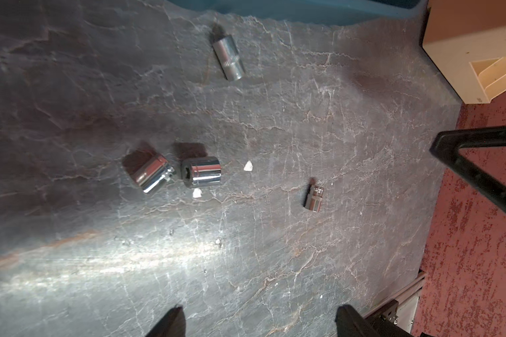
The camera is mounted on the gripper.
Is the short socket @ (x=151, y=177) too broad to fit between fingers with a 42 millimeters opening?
no
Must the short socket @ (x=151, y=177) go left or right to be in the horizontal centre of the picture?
right
